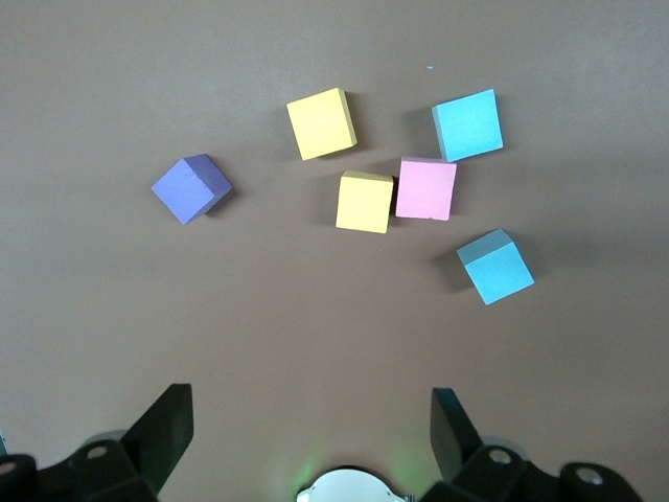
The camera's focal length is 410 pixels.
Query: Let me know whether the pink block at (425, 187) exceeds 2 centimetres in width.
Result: Yes.
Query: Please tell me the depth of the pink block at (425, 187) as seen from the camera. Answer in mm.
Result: 453
